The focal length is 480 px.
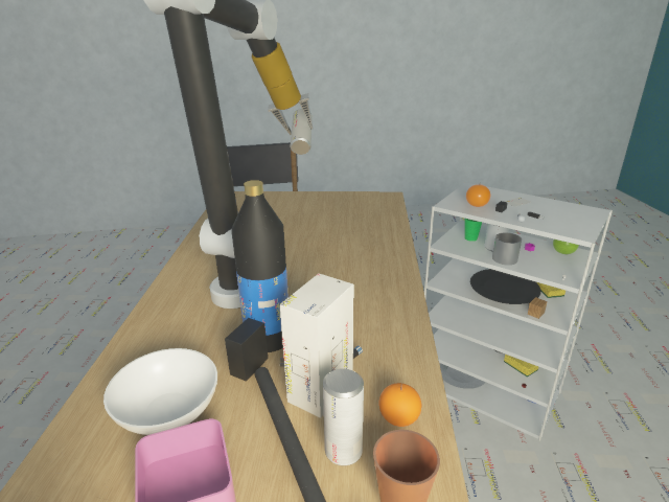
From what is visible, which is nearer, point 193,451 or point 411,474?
point 411,474

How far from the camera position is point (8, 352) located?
2303mm

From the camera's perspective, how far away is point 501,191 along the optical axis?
183.5cm

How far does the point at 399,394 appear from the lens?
0.699 m

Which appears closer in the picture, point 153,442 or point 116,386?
point 153,442

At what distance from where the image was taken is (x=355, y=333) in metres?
0.919

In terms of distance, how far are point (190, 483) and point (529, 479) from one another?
4.807ft

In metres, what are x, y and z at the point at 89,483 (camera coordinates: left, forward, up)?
(0.332, 0.632, -0.315)

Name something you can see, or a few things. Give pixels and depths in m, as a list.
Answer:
- can (300, 133): 1.205 m
- box (316, 338): 0.662 m

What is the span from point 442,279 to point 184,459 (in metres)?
1.410

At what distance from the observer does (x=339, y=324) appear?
0.709m

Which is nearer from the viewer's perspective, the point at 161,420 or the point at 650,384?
the point at 161,420

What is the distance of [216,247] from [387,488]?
55.8cm

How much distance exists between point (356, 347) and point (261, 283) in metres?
0.210

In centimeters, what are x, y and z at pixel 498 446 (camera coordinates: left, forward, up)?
(-61.5, 182.3, -73.6)

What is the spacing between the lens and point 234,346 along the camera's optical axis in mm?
776

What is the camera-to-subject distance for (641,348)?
2317 millimetres

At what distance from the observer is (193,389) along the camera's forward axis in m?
0.775
